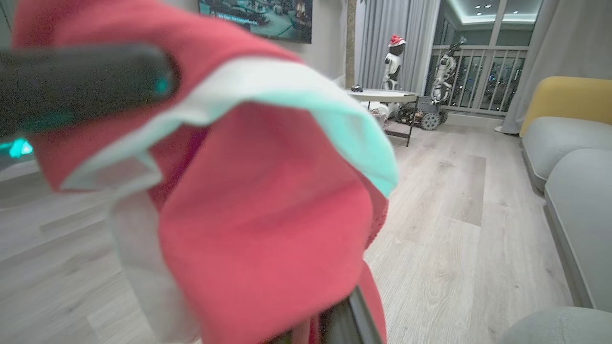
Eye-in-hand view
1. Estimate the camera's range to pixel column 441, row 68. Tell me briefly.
Approximately 2.72 m.
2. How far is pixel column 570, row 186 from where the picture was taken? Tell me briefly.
Somewhere near 0.99 m.
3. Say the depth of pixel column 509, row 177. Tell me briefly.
That's 1.60 m.
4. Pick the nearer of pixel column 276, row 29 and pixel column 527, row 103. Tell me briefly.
Pixel column 276, row 29, by the look of it.
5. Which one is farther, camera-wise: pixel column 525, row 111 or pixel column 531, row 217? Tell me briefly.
Pixel column 525, row 111 is more distant.
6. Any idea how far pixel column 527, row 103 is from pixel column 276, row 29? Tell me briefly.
About 2.77 m apart.
